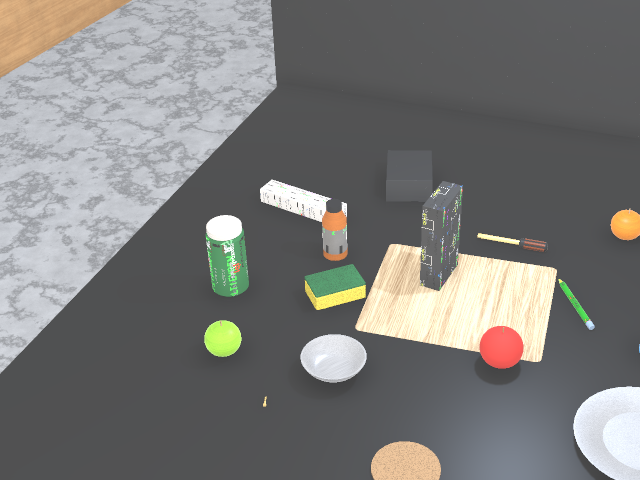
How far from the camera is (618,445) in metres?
1.423

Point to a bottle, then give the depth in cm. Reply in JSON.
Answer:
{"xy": [334, 231], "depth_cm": 178.9}

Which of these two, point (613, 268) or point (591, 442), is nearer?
point (591, 442)

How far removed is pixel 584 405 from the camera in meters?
1.477

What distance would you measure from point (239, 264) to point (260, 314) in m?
0.098

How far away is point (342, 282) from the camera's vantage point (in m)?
1.716

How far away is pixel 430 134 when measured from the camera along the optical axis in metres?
2.216

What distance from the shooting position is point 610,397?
4.895 feet

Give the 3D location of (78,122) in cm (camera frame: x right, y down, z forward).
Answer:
(-93.3, -45.4, 364.5)

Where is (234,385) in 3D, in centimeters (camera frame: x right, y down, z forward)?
(-14.2, 24.1, 156.1)

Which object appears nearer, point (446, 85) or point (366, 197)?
point (366, 197)

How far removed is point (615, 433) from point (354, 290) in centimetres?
51.6

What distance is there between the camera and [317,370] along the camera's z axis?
5.176 ft

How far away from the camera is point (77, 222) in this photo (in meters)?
3.085

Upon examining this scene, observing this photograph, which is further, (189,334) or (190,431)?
(189,334)

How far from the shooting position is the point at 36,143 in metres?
3.522

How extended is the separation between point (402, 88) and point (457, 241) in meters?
0.687

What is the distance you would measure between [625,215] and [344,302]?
579mm
